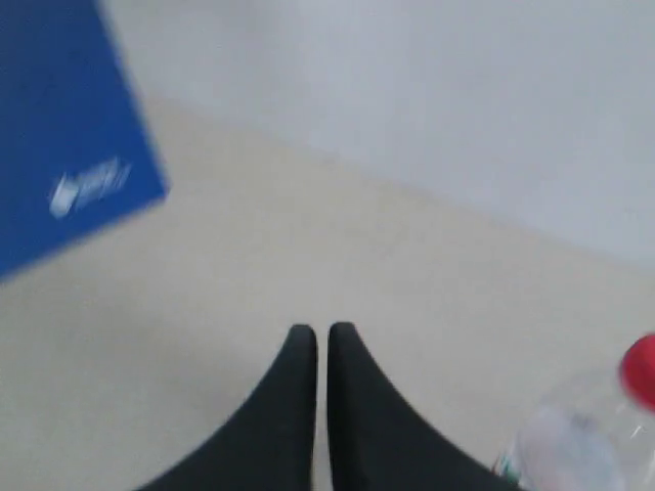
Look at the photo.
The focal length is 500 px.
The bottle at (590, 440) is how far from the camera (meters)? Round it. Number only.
0.28
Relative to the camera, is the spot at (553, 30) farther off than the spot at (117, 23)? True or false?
False
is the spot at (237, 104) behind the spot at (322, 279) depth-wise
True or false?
True
